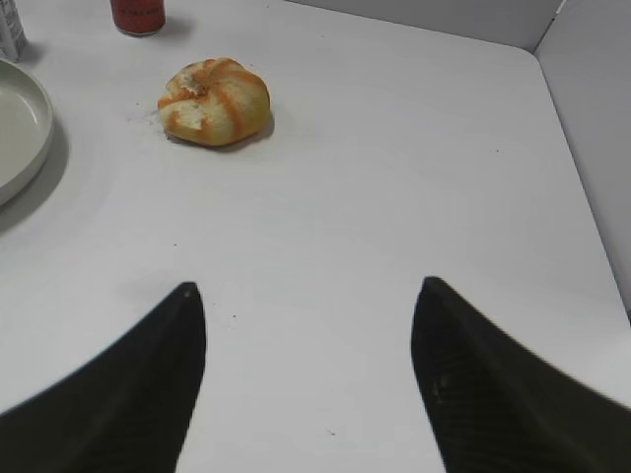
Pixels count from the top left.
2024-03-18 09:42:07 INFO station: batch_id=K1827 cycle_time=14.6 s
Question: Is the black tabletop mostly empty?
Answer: Mostly empty, but it's white

Question: Does the spot at pixel (479, 258) appear closer to the camera than the spot at pixel (569, 126) in this picture? Write 1 for yes and 0 for no.
Answer: 1

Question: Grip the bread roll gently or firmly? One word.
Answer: Gently

Question: Find the depth of the spot near (10, 30).
Answer: 0.475m.

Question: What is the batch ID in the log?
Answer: K1827

Question: The spot near (592, 118) and the spot at pixel (565, 54): which is further from the camera?
Answer: The spot at pixel (565, 54).

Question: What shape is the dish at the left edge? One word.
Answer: Round

Question: Depth-wise, which is further back, the spot at pixel (426, 275) or the spot at pixel (269, 69)?
Answer: The spot at pixel (269, 69).

